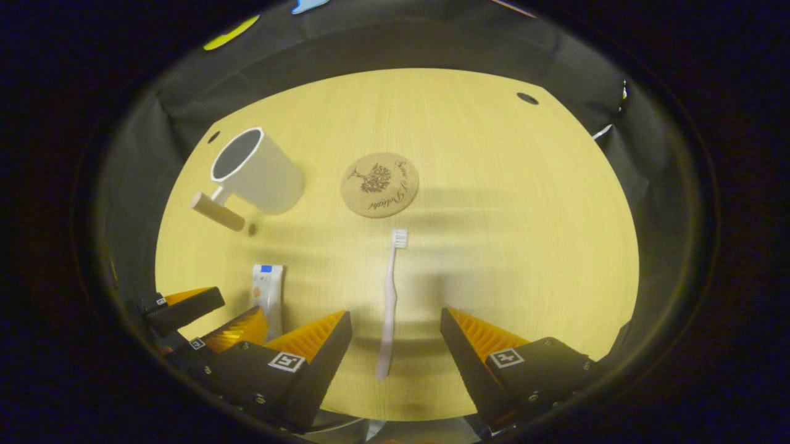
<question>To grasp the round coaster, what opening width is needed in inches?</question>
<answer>3.5 inches</answer>
